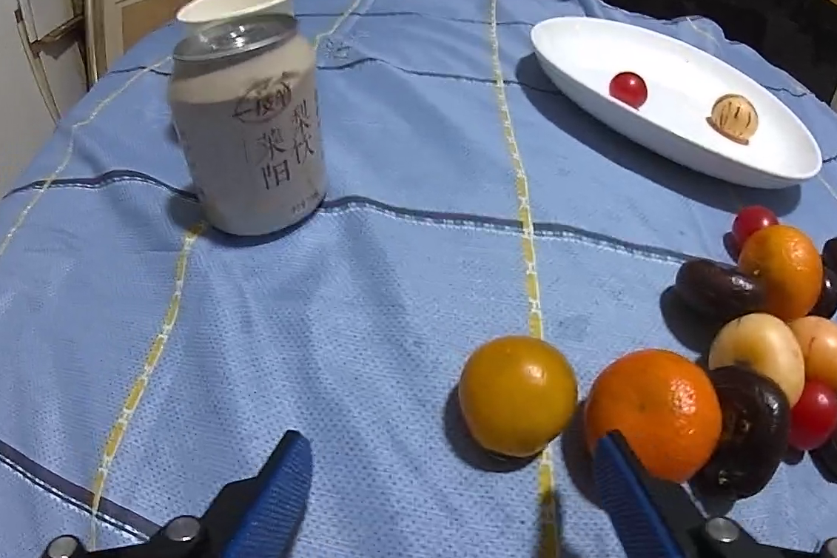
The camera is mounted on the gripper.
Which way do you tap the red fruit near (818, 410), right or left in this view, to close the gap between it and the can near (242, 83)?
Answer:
left
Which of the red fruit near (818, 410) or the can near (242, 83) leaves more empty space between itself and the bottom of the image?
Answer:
the can
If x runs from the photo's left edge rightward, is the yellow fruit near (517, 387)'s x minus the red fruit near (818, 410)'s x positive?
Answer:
no
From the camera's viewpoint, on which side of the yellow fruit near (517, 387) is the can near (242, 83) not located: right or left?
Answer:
right
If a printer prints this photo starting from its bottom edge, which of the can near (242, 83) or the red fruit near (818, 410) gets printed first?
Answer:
the red fruit
